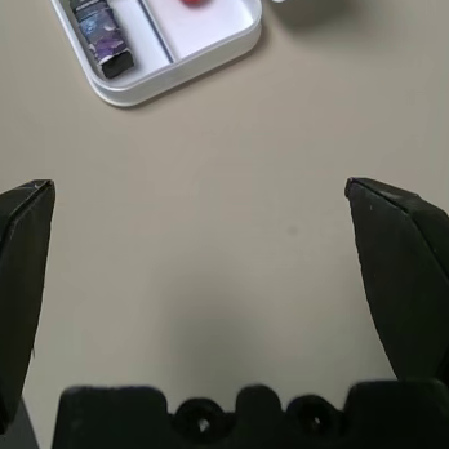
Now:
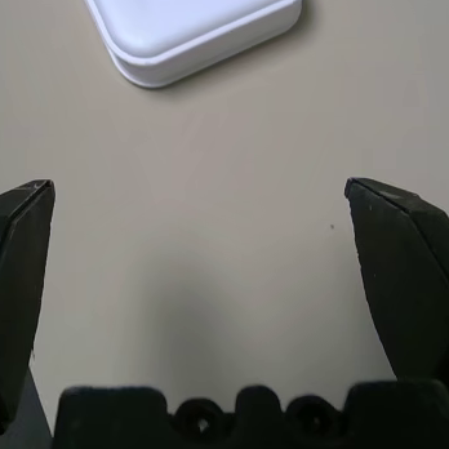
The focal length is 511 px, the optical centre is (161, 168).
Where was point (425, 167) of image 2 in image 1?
[383, 173]
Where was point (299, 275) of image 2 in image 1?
[268, 276]
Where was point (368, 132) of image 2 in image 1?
[329, 142]
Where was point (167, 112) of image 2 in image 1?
[144, 130]
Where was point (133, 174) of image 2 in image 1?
[114, 187]
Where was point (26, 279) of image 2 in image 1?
on the gripper
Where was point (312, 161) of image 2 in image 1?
[278, 171]
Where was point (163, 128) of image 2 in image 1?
[141, 144]
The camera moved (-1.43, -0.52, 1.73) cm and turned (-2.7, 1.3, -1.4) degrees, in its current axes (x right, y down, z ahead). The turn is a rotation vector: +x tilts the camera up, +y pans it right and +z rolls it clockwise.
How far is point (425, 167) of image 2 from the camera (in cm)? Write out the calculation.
In image 1: (383, 173)
Lens distortion: small
With the camera's turn undone = (383, 173) rotated by (2.7, -1.3, 1.4) degrees = (370, 154)
Shift in x = 370 − 425 = -55 px
Pixels from centre = 370 − 161 = 209 px
Depth = (focal length × move right − pixels from centre × move ahead) ÷ shift = (511 × (-1.43) − 209 × 1.73) ÷ (-55) = (-730.73 − 361.57) ÷ (-55) = -1092.3 ÷ (-55) = 19.9 cm
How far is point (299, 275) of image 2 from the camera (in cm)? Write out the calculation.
In image 1: (268, 276)
Lens distortion: small
With the camera's turn undone = (268, 276) rotated by (2.7, -1.3, 1.4) degrees = (253, 253)
Shift in x = 253 − 299 = -46 px
Pixels from centre = 253 − 161 = 92 px
Depth = (focal length × move right − pixels from centre × move ahead) ÷ shift = (511 × (-1.43) − 92 × 1.73) ÷ (-46) = (-730.73 − 159.16) ÷ (-46) = -889.89 ÷ (-46) = 19.3 cm
